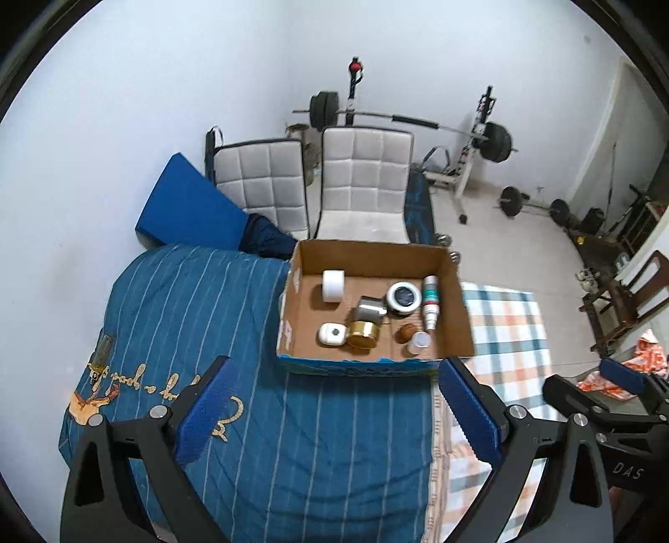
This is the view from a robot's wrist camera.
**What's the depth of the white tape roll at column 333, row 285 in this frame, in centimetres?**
50.7 centimetres

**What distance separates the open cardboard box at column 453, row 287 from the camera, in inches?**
19.3 inches

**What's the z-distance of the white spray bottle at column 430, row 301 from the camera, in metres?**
0.527 metres

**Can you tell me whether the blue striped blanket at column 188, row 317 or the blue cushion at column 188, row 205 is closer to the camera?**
The blue striped blanket

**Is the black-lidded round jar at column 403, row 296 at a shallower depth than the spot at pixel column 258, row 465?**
No

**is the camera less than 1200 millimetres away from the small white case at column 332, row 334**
Yes

